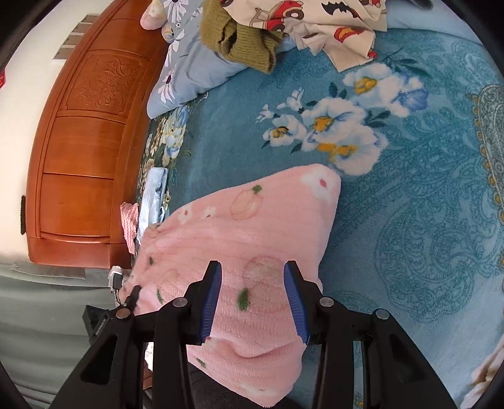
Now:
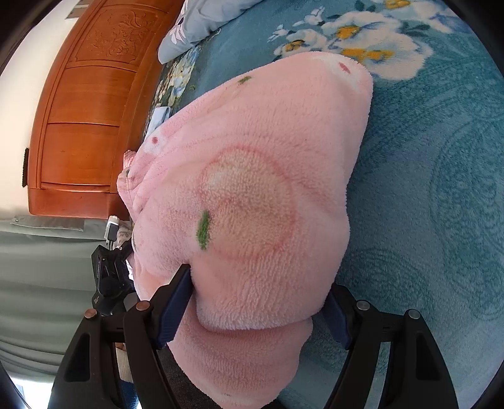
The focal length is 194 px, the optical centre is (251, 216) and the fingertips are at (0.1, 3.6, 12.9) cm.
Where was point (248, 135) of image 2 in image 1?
[270, 248]
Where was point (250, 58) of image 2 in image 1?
[242, 138]
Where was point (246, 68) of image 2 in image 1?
[240, 149]
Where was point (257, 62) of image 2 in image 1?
[249, 143]
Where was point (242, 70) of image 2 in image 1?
[236, 151]
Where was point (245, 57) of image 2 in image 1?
[237, 134]
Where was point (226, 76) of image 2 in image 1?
[221, 152]
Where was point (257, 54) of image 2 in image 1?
[248, 135]
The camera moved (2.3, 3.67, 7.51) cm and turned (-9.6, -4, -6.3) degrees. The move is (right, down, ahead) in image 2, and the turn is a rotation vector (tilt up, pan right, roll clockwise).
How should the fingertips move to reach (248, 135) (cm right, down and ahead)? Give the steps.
Match in image 1: (270, 248)
Lens distortion: too large to triangulate
Estimated depth ≈ 9.3 cm
Right of the camera ≈ -0.1 cm
Down from the camera ≈ -4.1 cm
From the fingertips = (right, down, depth) - fingertips = (-0.1, -4.1, 9.3) - (0.1, 3.6, 12.9) = (-0.2, -7.7, -3.6) cm
Between the fingers? no
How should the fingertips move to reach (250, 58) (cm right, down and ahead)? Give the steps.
Match in image 1: (242, 138)
Lens distortion: too large to triangulate
Estimated depth ≈ 19.3 cm
Right of the camera ≈ -0.1 cm
Down from the camera ≈ -20.9 cm
From the fingertips = (right, down, depth) - fingertips = (-0.1, -20.9, 19.3) - (0.1, 3.6, 12.9) = (-0.2, -24.5, 6.4) cm
Between the fingers? no
